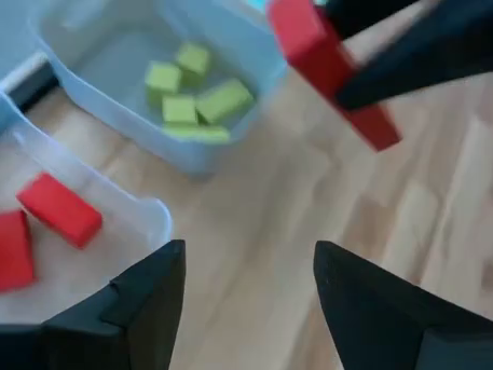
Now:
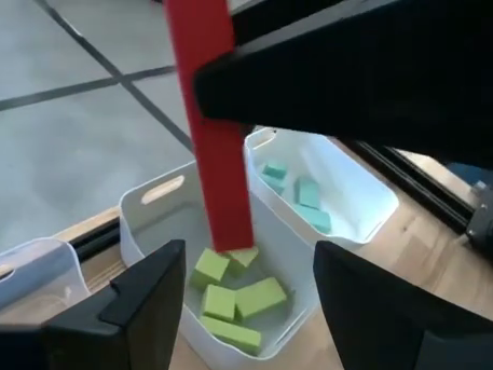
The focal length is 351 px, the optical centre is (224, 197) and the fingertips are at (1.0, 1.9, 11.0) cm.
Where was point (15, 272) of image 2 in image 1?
out of view
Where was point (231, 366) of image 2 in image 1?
[202, 161]
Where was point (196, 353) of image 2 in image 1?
[171, 163]
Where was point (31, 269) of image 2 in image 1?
out of view
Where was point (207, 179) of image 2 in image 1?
out of view
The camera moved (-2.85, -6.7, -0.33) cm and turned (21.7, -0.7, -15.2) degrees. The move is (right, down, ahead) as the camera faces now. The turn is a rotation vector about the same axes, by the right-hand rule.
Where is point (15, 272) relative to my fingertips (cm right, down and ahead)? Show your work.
Same point in image 1: out of view, so can't triangulate
Depth by eye ≈ 29.1 cm
Right of the camera ≈ -17.5 cm
Down from the camera ≈ 6.3 cm
Offset = (right, down, depth) − fingertips = (-17.5, 6.3, 29.1) − (1.0, 1.9, 11.0) = (-18.5, 4.4, 18.1) cm
Between the fingers? no
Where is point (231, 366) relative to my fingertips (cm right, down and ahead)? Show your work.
Same point in image 1: (202, 161)
Lens distortion: small
With the camera's turn undone = (202, 161) rotated by (-21.7, 0.7, 15.2) degrees = (198, 291)
Parallax in y = 291 − 366 = -75 px
Pixels from centre = 291 − 197 = 94 px
Depth = (focal length × move down − pixels from centre × move ahead) ÷ parallax = (351 × (-6.7) − 94 × (-0.33)) ÷ (-75) = (-2351.7 − (-31.02)) ÷ (-75) = -2320.68 ÷ (-75) = 30.9 cm
Right of the camera = (x − centre x) × depth ÷ focal length = (231 − 224) × 30.9 ÷ 351 = 0.6 cm
Down from the camera = (y − centre y) × depth ÷ focal length = (366 − 197) × 30.9 ÷ 351 = 14.9 cm
Offset = (right, down, depth) − fingertips = (0.6, 14.9, 30.9) − (1.0, 1.9, 11.0) = (-0.4, 13.0, 19.9) cm
Between the fingers? no
